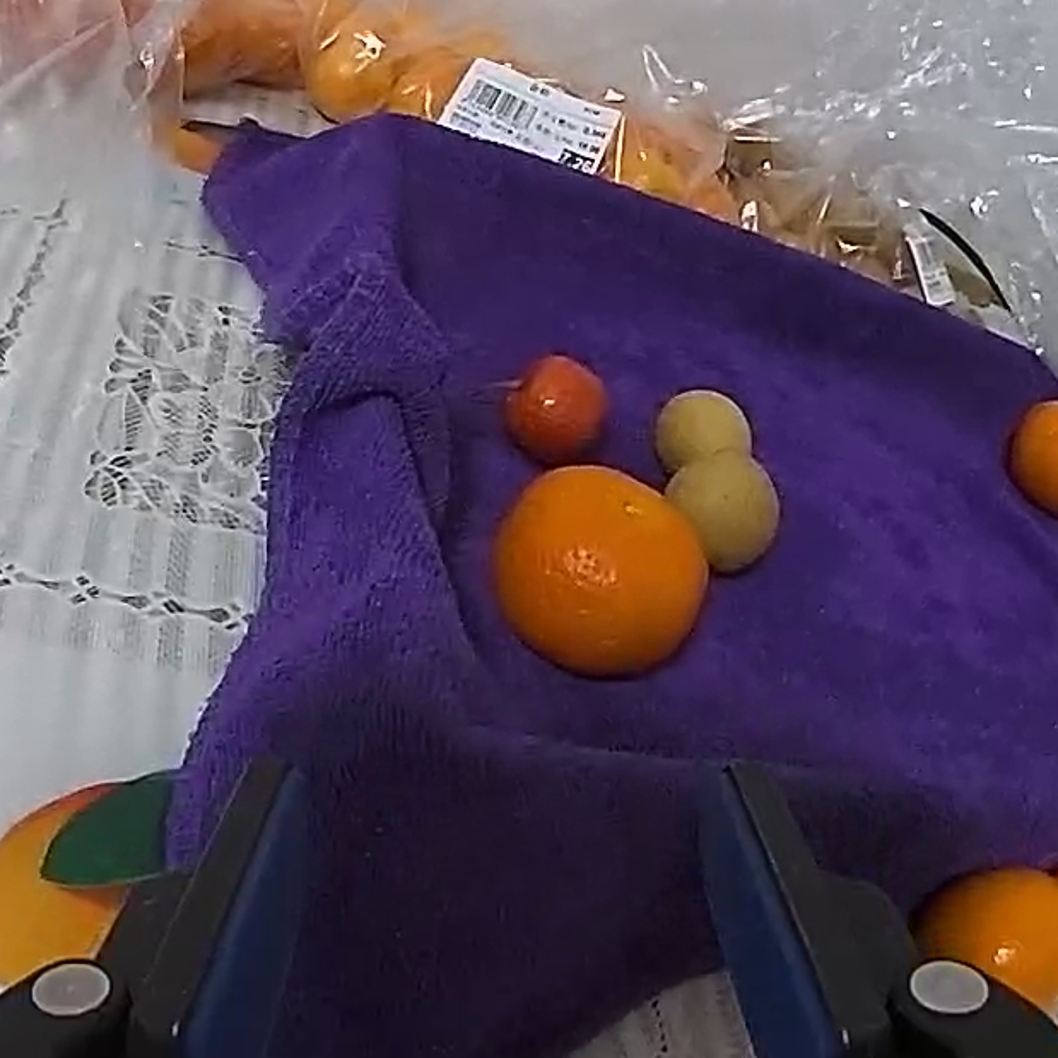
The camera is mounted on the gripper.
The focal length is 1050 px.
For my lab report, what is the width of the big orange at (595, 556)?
4.0 centimeters

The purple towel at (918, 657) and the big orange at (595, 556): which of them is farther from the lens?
the purple towel

